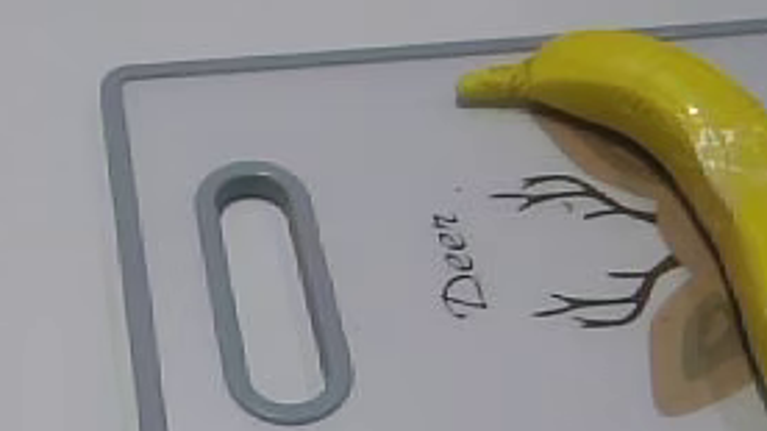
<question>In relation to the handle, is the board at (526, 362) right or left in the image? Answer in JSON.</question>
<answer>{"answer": "right"}</answer>
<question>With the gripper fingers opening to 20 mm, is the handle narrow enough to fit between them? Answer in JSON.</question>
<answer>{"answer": false}</answer>
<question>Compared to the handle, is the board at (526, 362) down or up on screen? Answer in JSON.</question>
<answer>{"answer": "down"}</answer>
